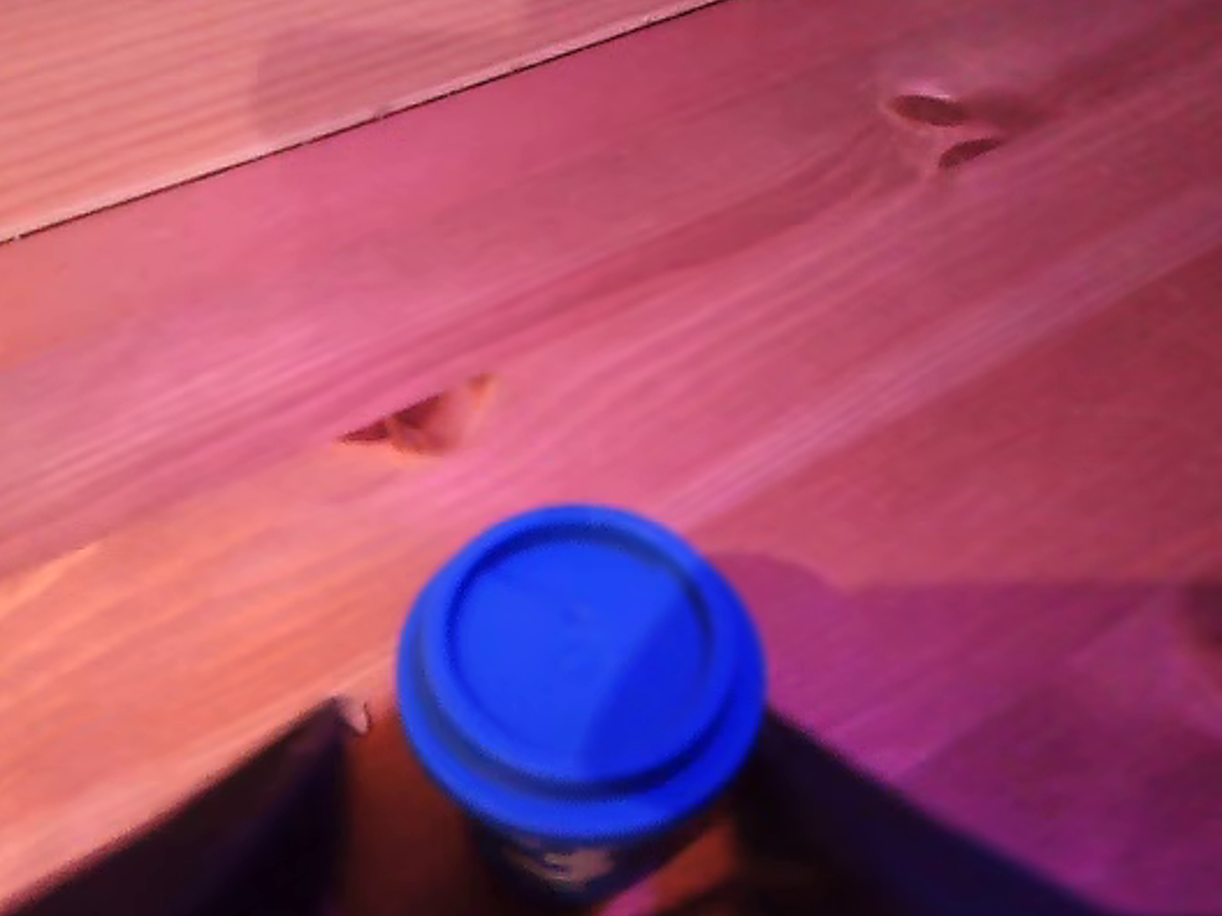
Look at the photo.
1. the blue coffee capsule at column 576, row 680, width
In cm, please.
3.3 cm
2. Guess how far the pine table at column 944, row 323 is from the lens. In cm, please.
18.4 cm
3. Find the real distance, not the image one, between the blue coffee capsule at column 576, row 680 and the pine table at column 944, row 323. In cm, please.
12.3 cm
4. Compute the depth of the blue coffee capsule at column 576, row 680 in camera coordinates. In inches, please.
3.8 in
